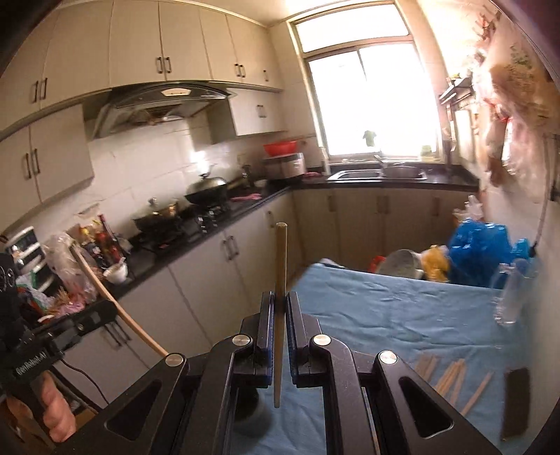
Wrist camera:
[request] Checking: how far is point (205, 311) from my camera right now?
[reply] 3.7 feet
[request] Is the gap between the camera and point (138, 370) smaller than 2 feet? Answer yes or no.
[reply] No
[request] Which of point (242, 105) and point (237, 72) is the camera farther from?
[reply] Point (242, 105)
[request] Is point (153, 147) or point (315, 238) the nearer one?
[reply] Point (153, 147)
[request] How far away does point (135, 277) sit from the point where this was shot?
[reply] 2.6 feet
